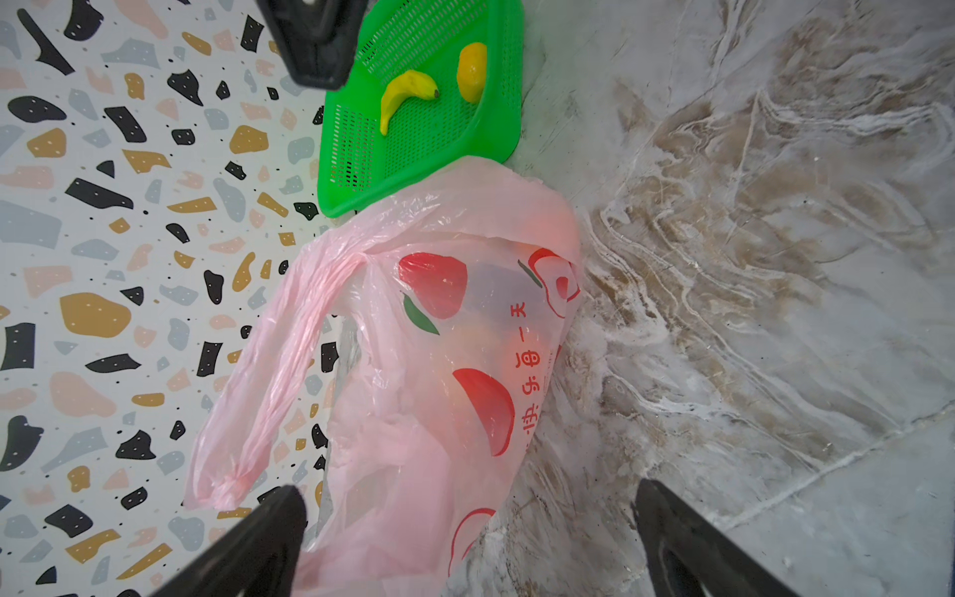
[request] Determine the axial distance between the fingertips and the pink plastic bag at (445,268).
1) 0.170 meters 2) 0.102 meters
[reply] 1
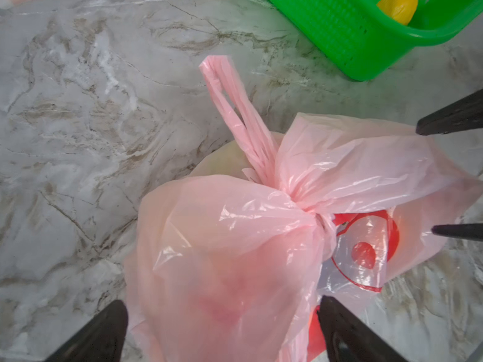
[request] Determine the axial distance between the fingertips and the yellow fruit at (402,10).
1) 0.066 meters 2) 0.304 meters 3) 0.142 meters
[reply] 2
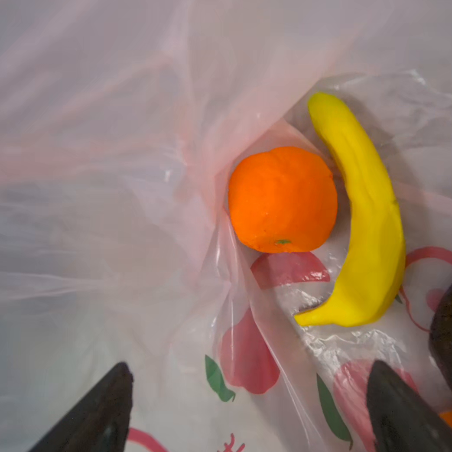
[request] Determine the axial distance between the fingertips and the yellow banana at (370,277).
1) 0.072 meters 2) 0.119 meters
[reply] 1
